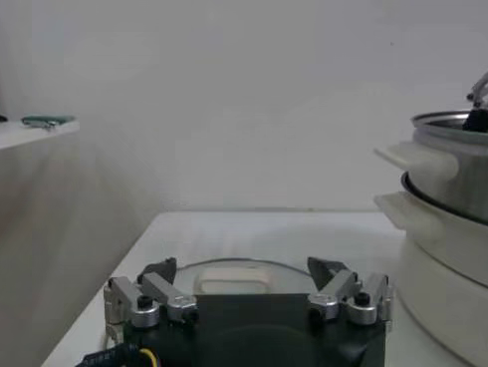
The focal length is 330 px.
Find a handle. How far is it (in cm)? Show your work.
Position in the image: (416, 159)
Edge pixels: (380, 148), (457, 172)
Size in the image = sqrt((457 - 380)**2 + (172 - 148)**2) = 81 px
Actual size ~ 7.5 cm
Distance = focal length * actual size / size in the image = 330 * 7.5 / 81 = 30.6 cm
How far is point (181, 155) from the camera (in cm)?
68.6
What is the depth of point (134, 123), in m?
0.677
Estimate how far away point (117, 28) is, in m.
0.630
